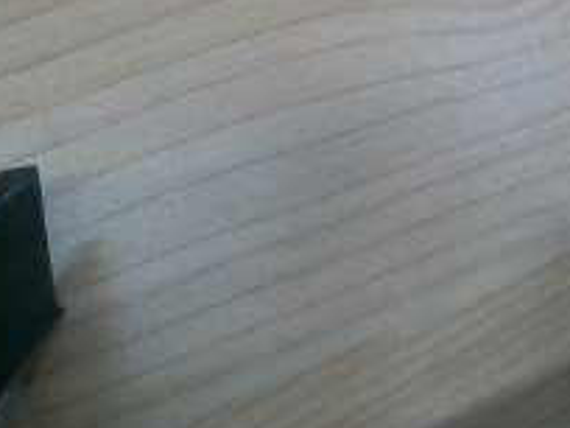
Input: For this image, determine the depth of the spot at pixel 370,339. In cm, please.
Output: About 9.8 cm.
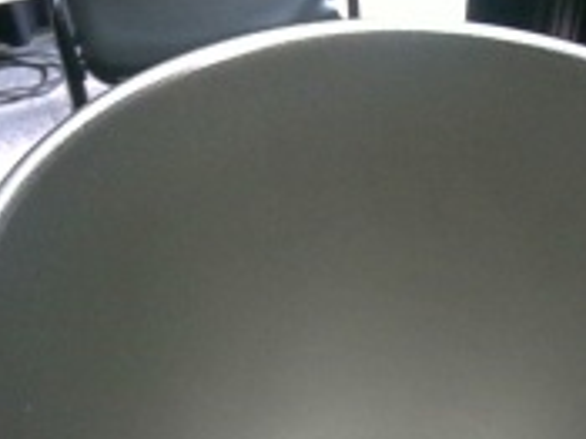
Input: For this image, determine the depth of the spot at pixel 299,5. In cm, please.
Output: About 107.5 cm.
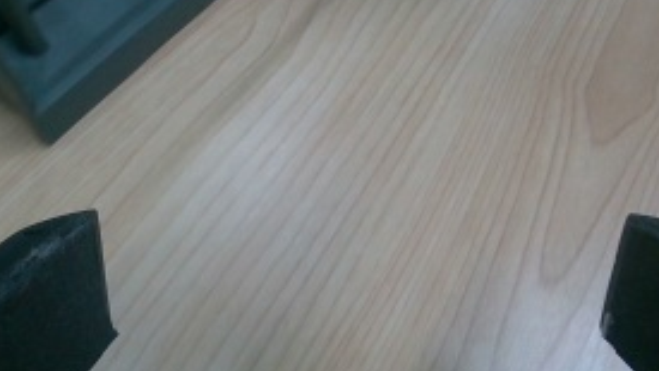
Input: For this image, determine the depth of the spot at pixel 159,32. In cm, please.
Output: About 18.9 cm.
